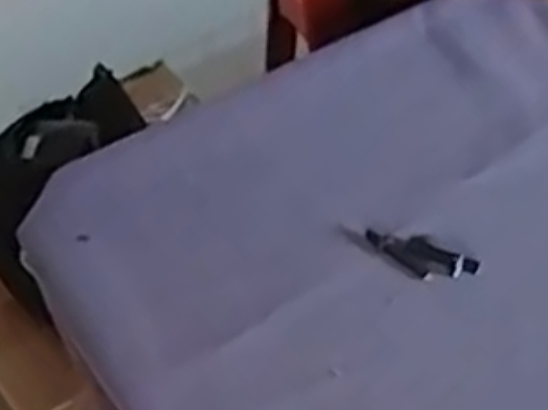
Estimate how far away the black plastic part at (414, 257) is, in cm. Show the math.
Endpoints: (368, 228), (474, 275)
True span ≈ 4.9 cm
Span in the image = √((474 - 368)² + (275 - 228)²) = 116 px
Focal length ≈ 1010 px
Depth = focal length × true span / span in the image = 1010 × 4.9 / 116 = 42.7 cm
